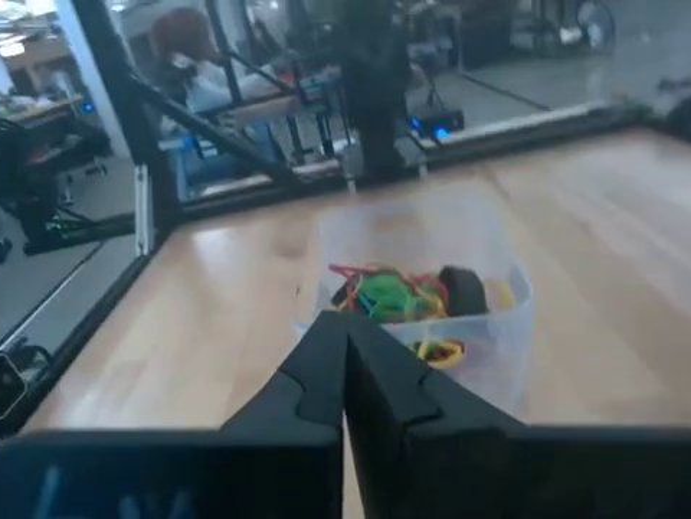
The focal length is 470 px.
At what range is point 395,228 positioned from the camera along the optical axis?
1.889 ft

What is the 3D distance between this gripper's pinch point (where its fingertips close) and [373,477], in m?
0.033

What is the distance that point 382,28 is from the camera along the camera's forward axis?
533 millimetres

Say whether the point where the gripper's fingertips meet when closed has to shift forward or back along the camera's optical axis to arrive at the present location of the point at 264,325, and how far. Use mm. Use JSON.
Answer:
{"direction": "forward", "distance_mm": 325}

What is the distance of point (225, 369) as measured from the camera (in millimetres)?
383

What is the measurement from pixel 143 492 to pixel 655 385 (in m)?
0.331

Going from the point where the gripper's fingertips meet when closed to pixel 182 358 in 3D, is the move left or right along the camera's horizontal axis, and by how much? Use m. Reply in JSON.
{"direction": "left", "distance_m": 0.147}

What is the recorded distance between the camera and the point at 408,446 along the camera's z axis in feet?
0.216

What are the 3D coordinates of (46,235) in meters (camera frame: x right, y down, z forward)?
(-0.519, -0.041, 0.760)

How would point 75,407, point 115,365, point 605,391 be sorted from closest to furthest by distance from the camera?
point 605,391, point 75,407, point 115,365

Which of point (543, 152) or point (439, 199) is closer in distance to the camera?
point (439, 199)

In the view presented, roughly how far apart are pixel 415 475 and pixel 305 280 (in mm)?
439

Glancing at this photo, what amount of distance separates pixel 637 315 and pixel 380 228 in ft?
0.966

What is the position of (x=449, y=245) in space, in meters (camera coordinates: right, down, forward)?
(0.108, -0.014, 0.504)

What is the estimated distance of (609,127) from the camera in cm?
72.2

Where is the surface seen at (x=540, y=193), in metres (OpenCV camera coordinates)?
(0.231, -0.078, 0.583)

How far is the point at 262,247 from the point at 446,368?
38.2 centimetres

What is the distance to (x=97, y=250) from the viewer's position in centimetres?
75.0

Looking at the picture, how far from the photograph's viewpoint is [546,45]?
413.7 centimetres

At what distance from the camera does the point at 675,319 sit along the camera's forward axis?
13.45 inches

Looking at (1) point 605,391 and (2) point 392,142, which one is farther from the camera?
(2) point 392,142

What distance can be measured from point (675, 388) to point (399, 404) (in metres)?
0.290

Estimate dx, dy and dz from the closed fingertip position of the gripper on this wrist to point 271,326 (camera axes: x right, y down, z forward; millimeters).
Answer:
(-69, 44, 320)

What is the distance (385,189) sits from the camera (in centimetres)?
70.7

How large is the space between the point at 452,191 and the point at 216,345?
0.386 metres

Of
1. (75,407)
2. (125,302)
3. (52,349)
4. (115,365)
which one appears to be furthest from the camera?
(125,302)
